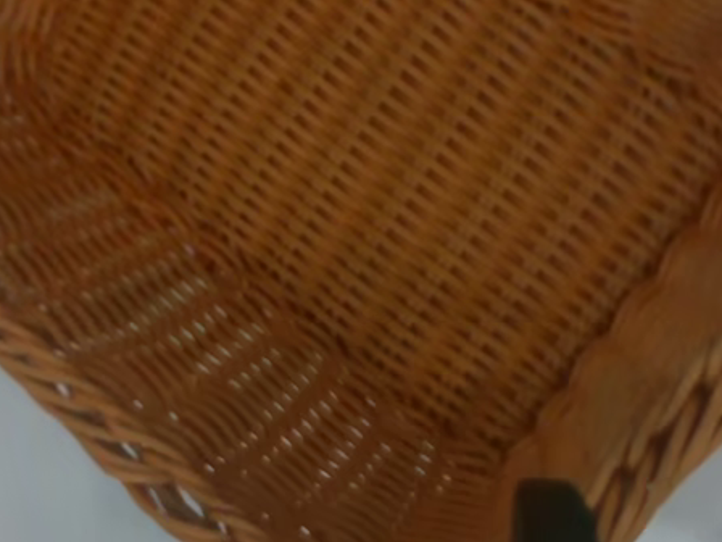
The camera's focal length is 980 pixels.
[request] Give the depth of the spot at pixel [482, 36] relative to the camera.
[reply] approximately 30.3cm
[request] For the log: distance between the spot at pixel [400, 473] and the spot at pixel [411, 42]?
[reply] approximately 13.3cm
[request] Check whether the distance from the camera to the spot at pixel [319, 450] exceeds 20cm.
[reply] yes
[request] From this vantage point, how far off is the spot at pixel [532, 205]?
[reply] approximately 29.4cm
